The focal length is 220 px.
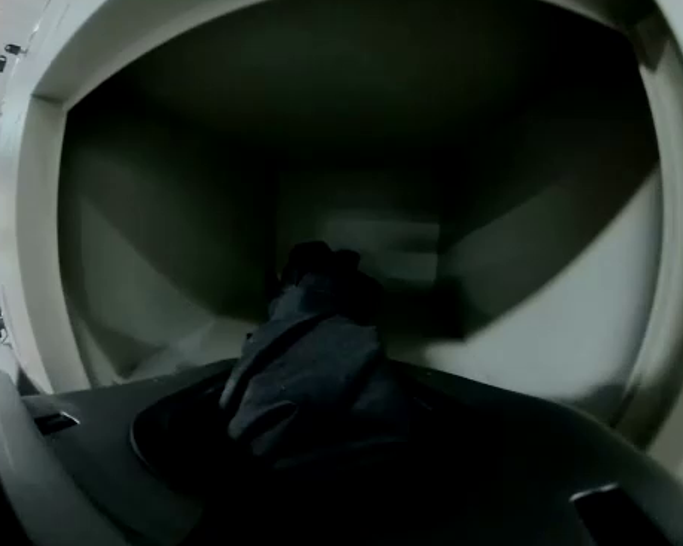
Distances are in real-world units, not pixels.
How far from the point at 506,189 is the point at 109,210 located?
1.121 feet

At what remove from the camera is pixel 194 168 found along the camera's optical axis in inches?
7.71

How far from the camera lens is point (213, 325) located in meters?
0.268

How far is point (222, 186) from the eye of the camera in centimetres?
25.0

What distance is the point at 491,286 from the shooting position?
21.4cm

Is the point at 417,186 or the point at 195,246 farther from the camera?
the point at 417,186

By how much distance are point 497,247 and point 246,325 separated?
0.307 m

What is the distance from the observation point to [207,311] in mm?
264

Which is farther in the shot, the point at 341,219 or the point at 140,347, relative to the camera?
the point at 341,219

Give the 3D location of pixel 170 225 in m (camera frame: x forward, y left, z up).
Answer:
(0.182, 0.170, 0.043)

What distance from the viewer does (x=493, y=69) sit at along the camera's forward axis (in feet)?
0.298

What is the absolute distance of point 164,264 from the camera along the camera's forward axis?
0.602 feet

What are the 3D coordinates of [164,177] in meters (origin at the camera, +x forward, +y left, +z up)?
(0.161, 0.166, 0.086)

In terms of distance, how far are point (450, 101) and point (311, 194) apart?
0.307 meters

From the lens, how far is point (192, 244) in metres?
0.220

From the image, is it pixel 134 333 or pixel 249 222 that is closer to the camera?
pixel 134 333

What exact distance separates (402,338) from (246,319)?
0.212 meters
